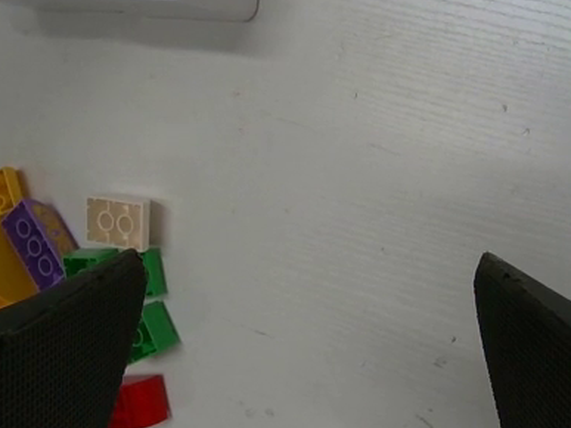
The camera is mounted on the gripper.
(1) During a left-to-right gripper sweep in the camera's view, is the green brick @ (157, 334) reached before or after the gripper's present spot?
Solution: before
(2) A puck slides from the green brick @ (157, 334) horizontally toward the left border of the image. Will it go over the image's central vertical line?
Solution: no
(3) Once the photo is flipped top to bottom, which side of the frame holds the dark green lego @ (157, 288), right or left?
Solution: left
